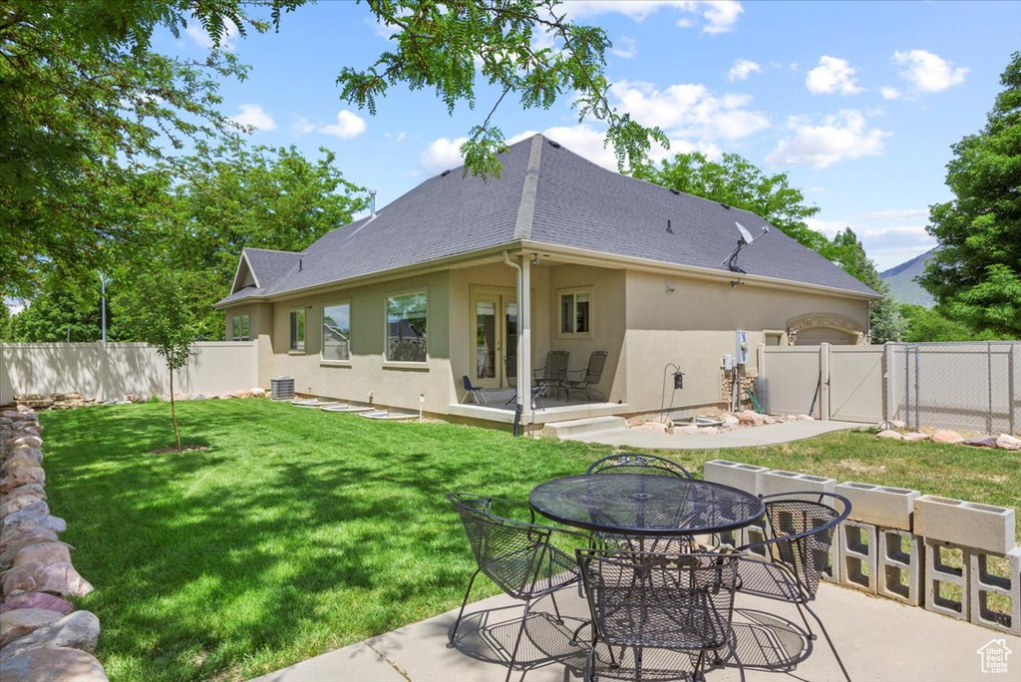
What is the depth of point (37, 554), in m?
3.61
